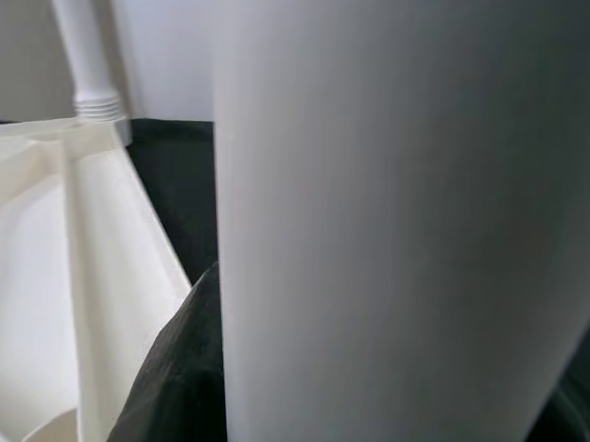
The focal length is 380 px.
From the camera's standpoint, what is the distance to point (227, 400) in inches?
2.49

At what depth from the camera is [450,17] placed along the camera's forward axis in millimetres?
46

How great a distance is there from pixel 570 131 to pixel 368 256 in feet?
0.102

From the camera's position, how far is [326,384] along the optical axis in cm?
6.1

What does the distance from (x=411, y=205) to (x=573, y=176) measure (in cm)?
2.2

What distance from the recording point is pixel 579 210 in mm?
54

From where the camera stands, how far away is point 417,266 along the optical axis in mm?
56

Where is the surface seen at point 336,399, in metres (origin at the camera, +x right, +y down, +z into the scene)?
(0.007, 0.029, 0.061)

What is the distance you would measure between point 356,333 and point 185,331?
30mm

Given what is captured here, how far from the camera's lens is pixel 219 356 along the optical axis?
63mm

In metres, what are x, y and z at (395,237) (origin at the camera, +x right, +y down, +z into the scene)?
(0.015, 0.002, 0.055)

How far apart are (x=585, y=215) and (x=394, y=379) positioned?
0.122 ft

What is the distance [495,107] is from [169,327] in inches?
2.48

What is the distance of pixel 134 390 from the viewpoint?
0.061 metres

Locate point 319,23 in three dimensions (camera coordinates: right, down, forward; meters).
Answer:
(0.003, -0.025, 0.048)

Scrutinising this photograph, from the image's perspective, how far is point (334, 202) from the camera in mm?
56

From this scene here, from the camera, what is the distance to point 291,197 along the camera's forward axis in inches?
2.17
